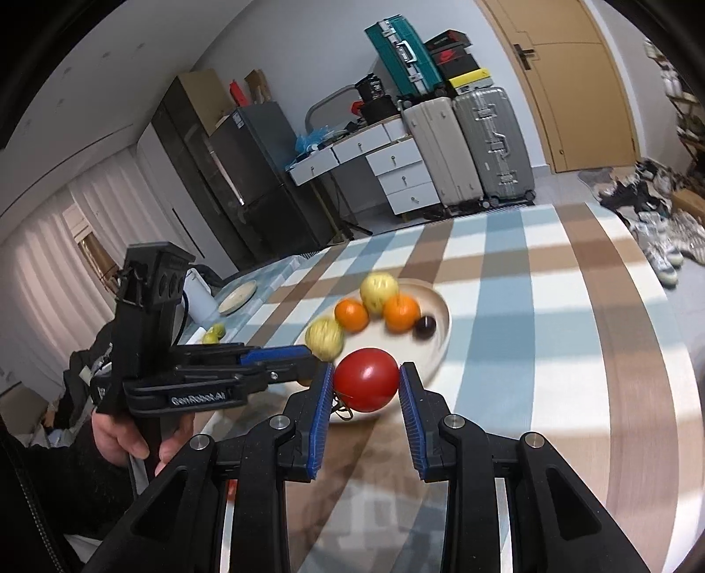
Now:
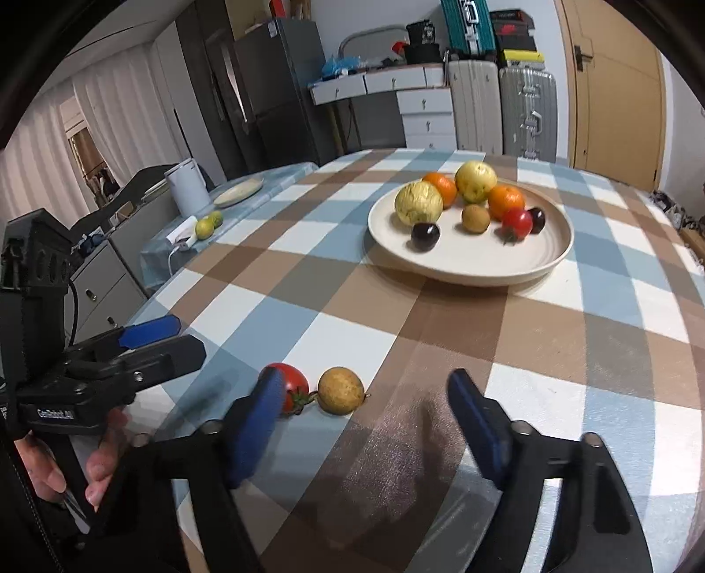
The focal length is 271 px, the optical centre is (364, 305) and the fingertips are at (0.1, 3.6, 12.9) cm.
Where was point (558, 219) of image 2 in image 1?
[446, 316]
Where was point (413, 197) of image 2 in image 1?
[313, 339]
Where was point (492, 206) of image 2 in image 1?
[387, 320]
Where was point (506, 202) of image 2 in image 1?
[396, 316]
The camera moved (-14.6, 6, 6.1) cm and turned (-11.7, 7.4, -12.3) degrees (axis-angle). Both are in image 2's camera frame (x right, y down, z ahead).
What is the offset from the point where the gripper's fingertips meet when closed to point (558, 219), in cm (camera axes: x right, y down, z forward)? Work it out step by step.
Match in image 1: (446, 316)
Lens distortion: too large to triangulate
Depth ≈ 21.3 cm
Right of the camera ≈ 19.7 cm
Down from the camera ≈ -8.7 cm
Offset = (right, down, depth) - fingertips = (19.7, -8.7, 21.3) - (0.1, 3.6, 12.9) = (19.6, -12.3, 8.4) cm
Between the fingers? no
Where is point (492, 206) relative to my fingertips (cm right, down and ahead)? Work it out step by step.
Match in image 1: (387, 320)
Lens distortion: too large to triangulate
Depth ≈ 24.8 cm
Right of the camera ≈ 13.4 cm
Down from the camera ≈ -10.3 cm
Offset = (right, down, depth) - fingertips = (13.4, -10.3, 24.8) - (0.1, 3.6, 12.9) = (13.3, -13.9, 11.9) cm
Between the fingers? no
